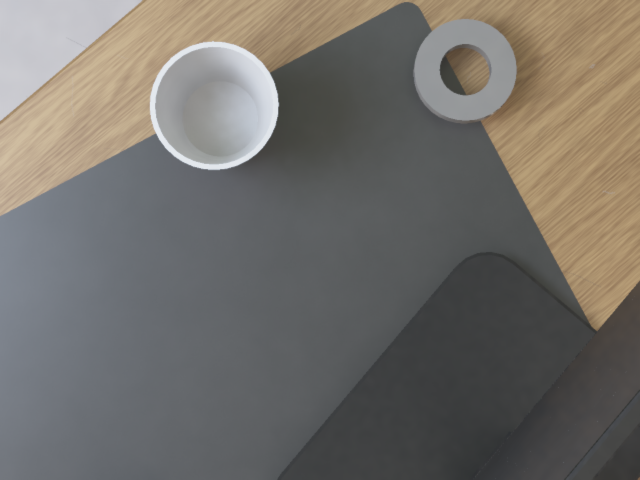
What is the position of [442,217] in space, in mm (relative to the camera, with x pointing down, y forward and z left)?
(-14, 1486, -76)

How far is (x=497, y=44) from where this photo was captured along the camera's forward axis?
57.93 inches

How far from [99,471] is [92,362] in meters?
0.068

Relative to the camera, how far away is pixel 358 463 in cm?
146.8

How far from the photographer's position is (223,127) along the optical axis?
148.5 centimetres

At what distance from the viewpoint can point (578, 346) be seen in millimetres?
1471

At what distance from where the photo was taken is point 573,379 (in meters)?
1.240

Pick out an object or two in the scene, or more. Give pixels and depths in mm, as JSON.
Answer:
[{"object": "cup", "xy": [214, 105], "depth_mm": 1485}]

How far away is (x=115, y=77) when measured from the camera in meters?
1.491

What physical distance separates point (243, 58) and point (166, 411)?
0.229 m

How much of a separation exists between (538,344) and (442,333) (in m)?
0.060

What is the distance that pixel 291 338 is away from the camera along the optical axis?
1.482 m

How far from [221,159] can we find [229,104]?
0.163 ft

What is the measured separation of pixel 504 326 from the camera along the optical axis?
1.472 metres

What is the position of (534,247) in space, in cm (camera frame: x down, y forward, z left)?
(0.5, 148.4, -13.4)
